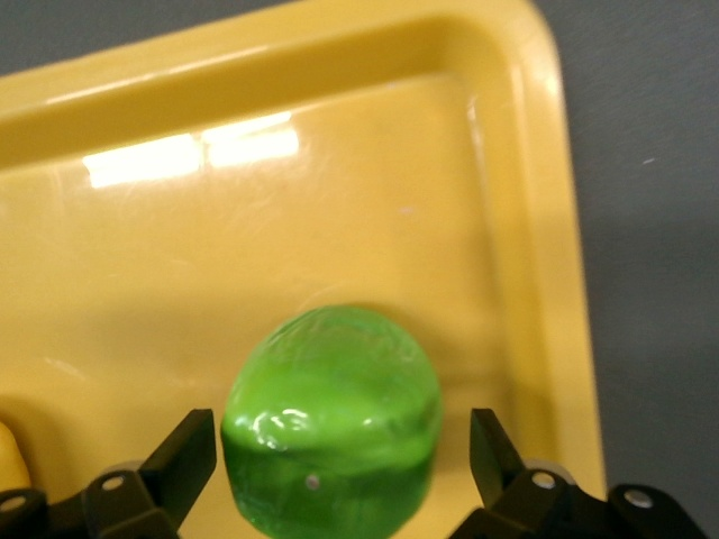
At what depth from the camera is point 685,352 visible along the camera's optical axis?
0.573 feet

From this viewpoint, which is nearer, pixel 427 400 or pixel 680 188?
pixel 427 400

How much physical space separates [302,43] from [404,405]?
0.403 ft

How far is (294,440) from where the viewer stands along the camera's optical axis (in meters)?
0.118

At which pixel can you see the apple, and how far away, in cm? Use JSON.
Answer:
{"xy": [331, 420], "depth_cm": 11.9}

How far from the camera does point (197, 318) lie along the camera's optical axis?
19.1 cm

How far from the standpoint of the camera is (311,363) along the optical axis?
127mm

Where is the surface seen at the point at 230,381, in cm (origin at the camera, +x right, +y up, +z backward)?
(-5.9, -4.9, -19.4)

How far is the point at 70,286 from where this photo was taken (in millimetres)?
196

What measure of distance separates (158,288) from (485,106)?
154mm

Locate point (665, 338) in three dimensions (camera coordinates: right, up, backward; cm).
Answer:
(12.3, -2.7, -17.5)

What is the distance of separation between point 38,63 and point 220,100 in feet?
0.284

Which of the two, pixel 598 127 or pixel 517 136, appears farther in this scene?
pixel 598 127

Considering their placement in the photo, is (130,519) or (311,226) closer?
(130,519)

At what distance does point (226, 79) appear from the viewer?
0.517 feet

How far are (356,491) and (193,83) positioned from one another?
148 mm

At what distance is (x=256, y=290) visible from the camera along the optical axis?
186 millimetres

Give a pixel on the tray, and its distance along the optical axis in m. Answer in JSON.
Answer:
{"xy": [336, 202], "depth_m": 0.177}

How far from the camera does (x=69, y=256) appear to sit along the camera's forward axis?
0.193 metres
